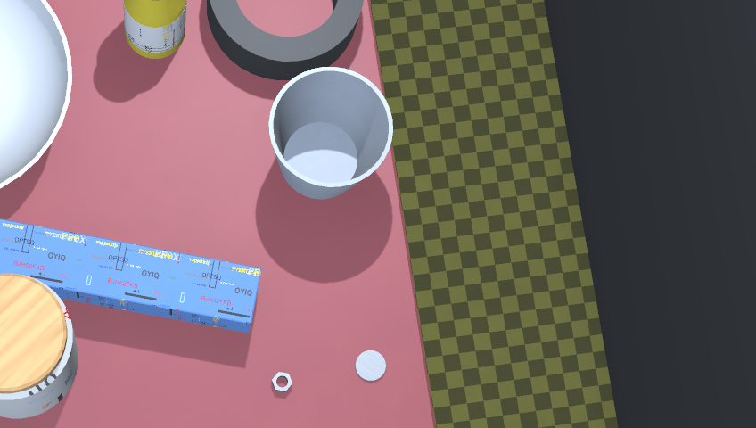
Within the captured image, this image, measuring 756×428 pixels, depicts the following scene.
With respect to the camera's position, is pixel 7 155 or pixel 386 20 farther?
pixel 386 20

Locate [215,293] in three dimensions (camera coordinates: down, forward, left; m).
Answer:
(0.056, 1.385, 0.113)

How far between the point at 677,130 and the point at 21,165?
2.232 feet

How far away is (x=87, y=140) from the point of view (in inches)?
56.74

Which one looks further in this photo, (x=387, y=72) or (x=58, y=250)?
(x=387, y=72)

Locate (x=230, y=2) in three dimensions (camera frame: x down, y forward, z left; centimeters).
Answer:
(-15.2, 142.6, 10.6)

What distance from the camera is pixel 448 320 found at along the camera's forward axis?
85.92 inches

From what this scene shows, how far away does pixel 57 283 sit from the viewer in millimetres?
1375

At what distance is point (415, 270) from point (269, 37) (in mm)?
799

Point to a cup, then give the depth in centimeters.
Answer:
(329, 130), 145.8 centimeters

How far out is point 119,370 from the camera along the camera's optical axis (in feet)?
4.617

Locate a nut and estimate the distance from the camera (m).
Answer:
[286,377], 1.412 m

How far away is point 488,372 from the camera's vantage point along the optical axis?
2.175 meters

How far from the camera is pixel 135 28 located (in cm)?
140.6

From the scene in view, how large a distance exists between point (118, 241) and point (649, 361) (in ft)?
2.586

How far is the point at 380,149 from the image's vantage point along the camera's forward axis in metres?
1.385

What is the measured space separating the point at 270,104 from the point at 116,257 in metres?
0.170

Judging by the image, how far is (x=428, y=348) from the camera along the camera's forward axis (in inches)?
85.55

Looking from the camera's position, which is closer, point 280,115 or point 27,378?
point 27,378
